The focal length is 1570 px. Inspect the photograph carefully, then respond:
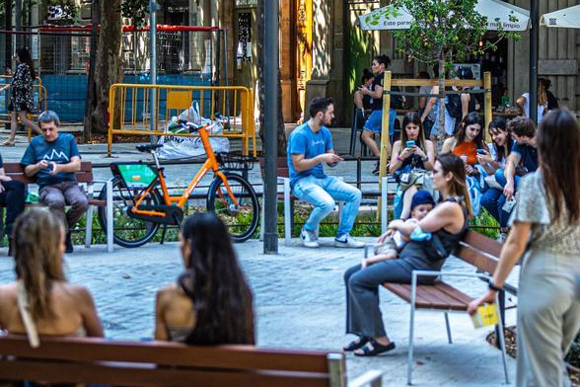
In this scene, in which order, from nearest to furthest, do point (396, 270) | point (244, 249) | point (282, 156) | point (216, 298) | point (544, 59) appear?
point (216, 298) → point (396, 270) → point (244, 249) → point (282, 156) → point (544, 59)

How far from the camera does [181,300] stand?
20.9ft

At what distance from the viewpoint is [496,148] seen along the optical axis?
59.1 feet

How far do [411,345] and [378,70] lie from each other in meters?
17.1

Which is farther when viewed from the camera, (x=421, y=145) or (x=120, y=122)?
(x=120, y=122)

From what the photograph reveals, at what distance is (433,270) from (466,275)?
3440mm

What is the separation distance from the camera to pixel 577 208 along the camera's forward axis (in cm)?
680

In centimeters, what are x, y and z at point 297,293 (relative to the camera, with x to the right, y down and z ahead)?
(6, 79, 1234)

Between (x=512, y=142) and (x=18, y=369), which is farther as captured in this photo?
(x=512, y=142)

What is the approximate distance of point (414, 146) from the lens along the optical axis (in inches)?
636

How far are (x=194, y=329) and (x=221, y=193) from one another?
32.2 feet

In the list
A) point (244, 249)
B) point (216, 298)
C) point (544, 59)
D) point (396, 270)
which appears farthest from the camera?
point (544, 59)

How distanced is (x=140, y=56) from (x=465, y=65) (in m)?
11.5

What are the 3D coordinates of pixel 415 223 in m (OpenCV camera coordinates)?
(0.79, 0.19, 9.89)

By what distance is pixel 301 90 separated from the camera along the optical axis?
36015 mm

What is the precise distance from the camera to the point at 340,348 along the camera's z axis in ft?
32.7

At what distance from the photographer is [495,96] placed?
31.7 metres

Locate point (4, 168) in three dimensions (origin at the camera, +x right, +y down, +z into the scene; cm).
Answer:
(-267, -24, 1463)

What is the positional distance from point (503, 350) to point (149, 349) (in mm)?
3575

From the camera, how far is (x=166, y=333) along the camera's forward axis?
6389 mm

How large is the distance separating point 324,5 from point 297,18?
5.49 feet

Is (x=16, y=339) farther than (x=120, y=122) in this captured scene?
No

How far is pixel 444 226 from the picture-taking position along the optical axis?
9629 millimetres
